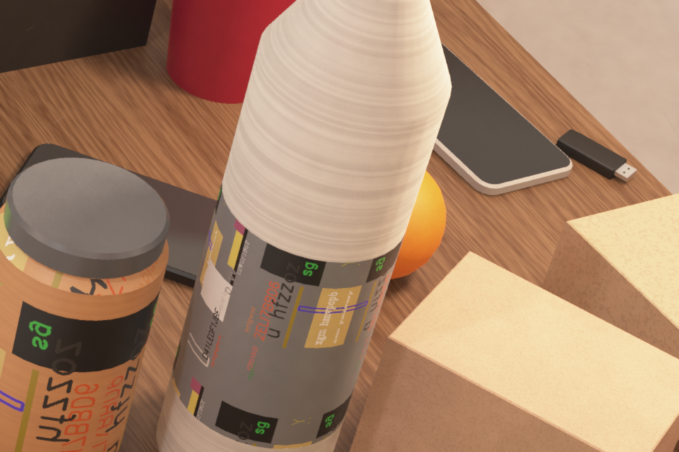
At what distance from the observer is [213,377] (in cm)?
110.4

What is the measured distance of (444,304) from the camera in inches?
45.57

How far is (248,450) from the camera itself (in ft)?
3.669

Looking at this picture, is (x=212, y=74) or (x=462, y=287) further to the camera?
(x=212, y=74)

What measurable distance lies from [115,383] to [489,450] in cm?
18.3

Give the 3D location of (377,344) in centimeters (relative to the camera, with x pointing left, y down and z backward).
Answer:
(-2.0, 6.4, -126.7)

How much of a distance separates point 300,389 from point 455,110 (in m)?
0.402

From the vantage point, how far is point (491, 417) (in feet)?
3.670

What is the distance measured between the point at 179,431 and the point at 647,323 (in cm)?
28.0

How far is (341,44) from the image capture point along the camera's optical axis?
100.3cm

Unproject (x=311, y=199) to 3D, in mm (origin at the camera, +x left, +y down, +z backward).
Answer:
(12, -12, -1032)

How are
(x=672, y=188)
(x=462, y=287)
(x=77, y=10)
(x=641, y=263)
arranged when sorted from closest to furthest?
(x=462, y=287) < (x=641, y=263) < (x=77, y=10) < (x=672, y=188)

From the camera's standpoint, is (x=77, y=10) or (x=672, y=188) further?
(x=672, y=188)

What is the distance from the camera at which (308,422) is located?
3.655ft

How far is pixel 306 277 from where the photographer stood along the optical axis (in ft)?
3.465

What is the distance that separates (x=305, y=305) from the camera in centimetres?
106.6

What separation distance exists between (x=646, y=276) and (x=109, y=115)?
33.2cm
